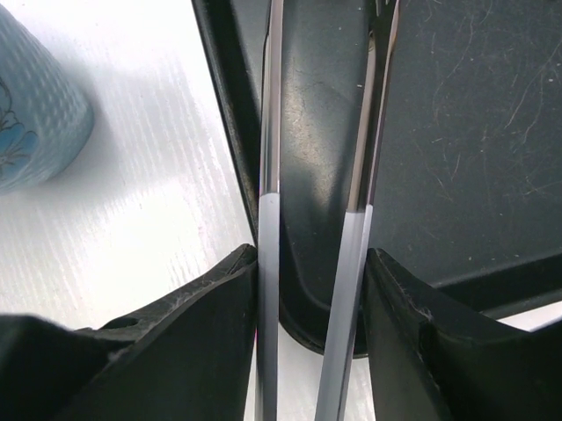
side shift to align with the blue cup	left by 8.8 centimetres
fingertip-to-black tray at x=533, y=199 lateral offset	right by 11.7 centimetres
fingers to the black tray forward along the tool axis	5.1 centimetres
